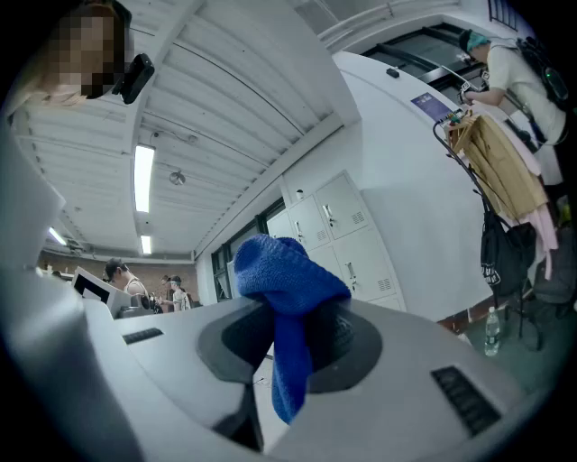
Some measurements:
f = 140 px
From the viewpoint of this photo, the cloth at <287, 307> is 0.079 m away.
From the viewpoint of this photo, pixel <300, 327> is 0.082 m away.
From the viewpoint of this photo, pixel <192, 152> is 1.421 m away.
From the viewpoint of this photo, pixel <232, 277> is 3.284 m away.
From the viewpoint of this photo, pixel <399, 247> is 0.977 m away.
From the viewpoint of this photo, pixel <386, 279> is 0.678 m away.
